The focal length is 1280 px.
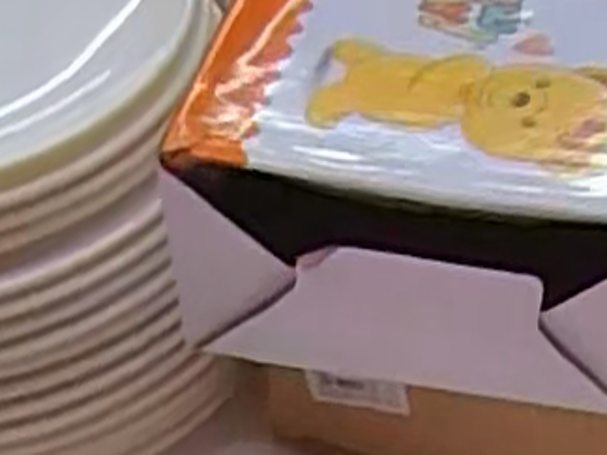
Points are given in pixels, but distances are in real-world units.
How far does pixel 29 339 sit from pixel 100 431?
0.179ft

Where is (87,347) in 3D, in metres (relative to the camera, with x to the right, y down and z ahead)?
(-0.085, 0.048, 0.514)

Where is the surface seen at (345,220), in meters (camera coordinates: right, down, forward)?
(0.016, -0.003, 0.477)

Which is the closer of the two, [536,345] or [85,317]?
[536,345]

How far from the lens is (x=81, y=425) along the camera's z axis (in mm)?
531

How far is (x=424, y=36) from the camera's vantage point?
0.516 m

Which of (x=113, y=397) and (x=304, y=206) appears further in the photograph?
(x=113, y=397)

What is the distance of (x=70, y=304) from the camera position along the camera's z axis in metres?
0.503

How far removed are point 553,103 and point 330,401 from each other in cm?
16.5

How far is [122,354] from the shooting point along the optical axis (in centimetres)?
51.9

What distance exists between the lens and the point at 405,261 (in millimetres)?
428

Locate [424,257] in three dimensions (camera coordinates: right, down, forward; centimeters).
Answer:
(4.0, 1.0, 42.4)

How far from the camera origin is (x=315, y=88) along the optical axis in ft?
1.594

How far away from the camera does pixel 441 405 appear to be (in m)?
0.519

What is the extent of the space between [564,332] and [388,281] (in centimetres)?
6.2

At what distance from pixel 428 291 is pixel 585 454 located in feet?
0.451

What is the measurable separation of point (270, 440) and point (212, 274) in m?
0.104

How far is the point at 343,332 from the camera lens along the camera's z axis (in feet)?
1.495

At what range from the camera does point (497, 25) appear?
19.14 inches

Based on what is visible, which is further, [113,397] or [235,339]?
[113,397]
